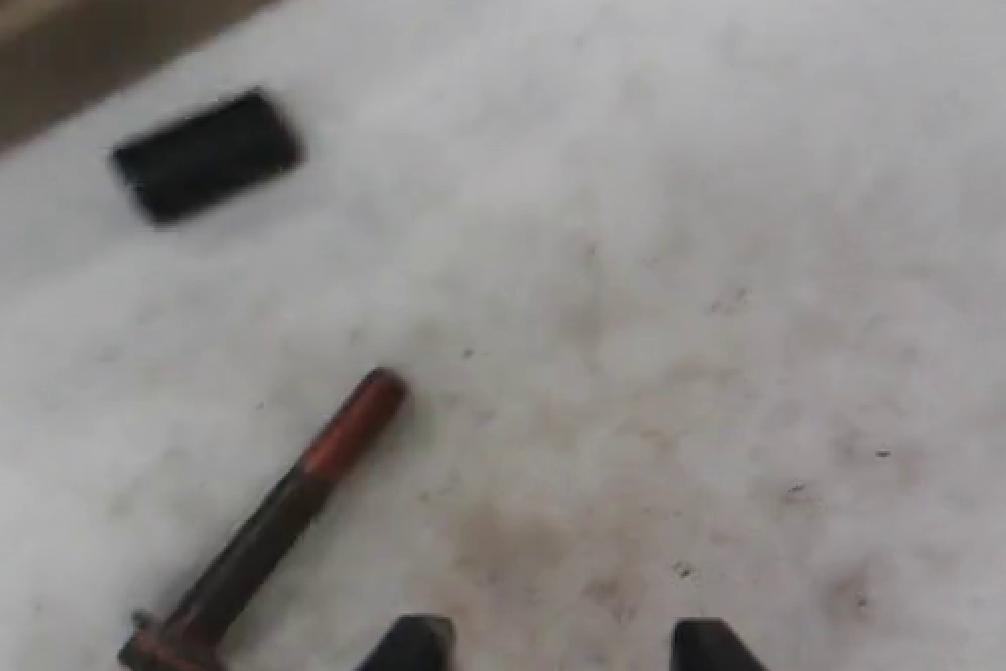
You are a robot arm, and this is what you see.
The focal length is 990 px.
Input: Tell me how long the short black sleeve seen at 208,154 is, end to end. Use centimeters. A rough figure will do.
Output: About 4 centimeters.
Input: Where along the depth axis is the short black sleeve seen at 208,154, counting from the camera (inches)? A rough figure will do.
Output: Depth: 8 inches.
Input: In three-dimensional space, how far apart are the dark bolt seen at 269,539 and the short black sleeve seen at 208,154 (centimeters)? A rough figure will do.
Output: Straight line: 8 centimeters.
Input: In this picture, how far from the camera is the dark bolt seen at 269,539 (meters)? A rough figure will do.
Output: 0.19 meters, roughly.
